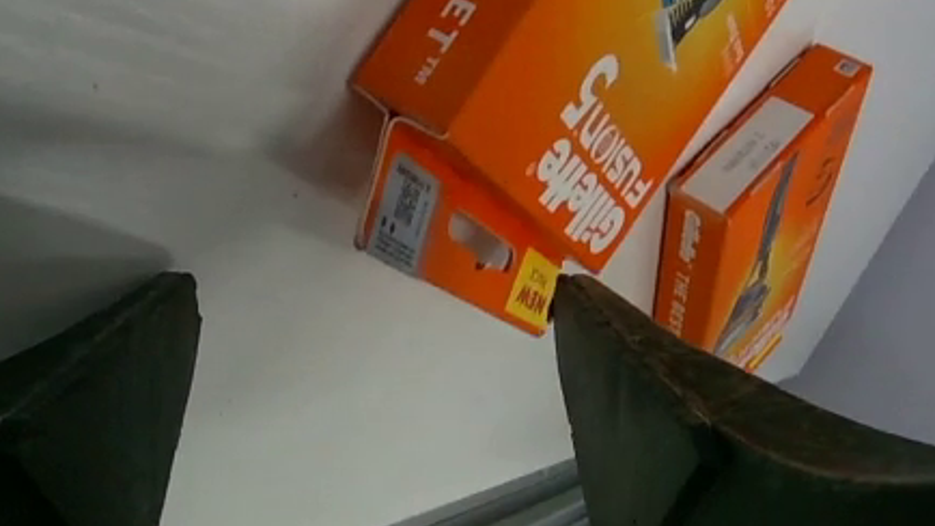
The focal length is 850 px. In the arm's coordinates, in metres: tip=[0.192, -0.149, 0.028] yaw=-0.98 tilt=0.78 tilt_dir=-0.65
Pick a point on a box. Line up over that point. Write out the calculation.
Box: pixel (748, 205)
Spot straight below the gripper: (290, 223)
Error right in the image ≈ 0.171 m
Error up in the image ≈ -0.079 m, after correcting for the viewing angle (in raw pixels, the point is above the landing spot)
Image right, in the arm's axes = (cos(yaw), sin(yaw)) = (cos(-0.98), sin(-0.98)) = (0.557, -0.830)
Image up, in the arm's axes = (-sin(yaw), cos(yaw)) = (0.830, 0.557)
Move = error right × image right + error up × image up = 0.171 × (0.557, -0.830) + (-0.079) × (0.830, 0.557) = (0.030, -0.186) m
Goal = tip + move = (0.192, -0.149) + (0.030, -0.186) = (0.222, -0.335) m
Distance to move = √(0.030² + (-0.186)²) = 0.188 m
Lined up already (within 0.02 m)? 0.188 ≥ 0.02, so no
